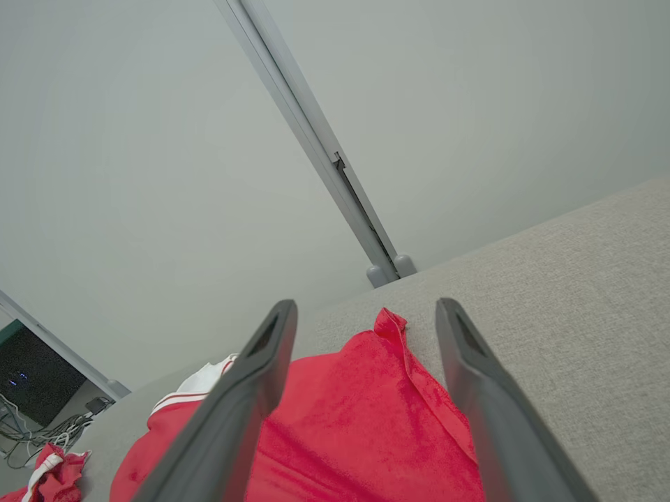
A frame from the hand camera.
In this picture, how far from the camera is the point at <21, 381> in cm? Use a full sentence. The camera is separated from the point at <21, 381> by 167.4 centimetres.
For this image, determine the depth of the point at <166, 424>. (Unit: cm) Use a full sentence. From the viewpoint of this photo, the point at <166, 424> is 36.7 centimetres away.
Depth reading at the point at <53, 35> in cm? Use a full sentence. The distance between the lens and the point at <53, 35> is 69.2 centimetres.
Please tell me the depth of the point at <454, 429> as seen from the camera. (Unit: cm) Use a full sentence. The camera sees the point at <454, 429> at a depth of 21.7 centimetres.
The point at <53, 35> to the point at <261, 229>, how far in cm? Reply in plain English. Straight-line distance, the point at <53, 35> to the point at <261, 229>: 52.6 centimetres.
What is the distance between the camera and the point at <665, 95> in cm? Use a full sentence. The estimated depth of the point at <665, 95> from the camera is 56.0 centimetres.
Using depth, how far is the point at <21, 381> from the point at <322, 246> in cm? Use a full sentence. A straight line from the point at <21, 381> to the point at <322, 246> would be 184.9 centimetres long.
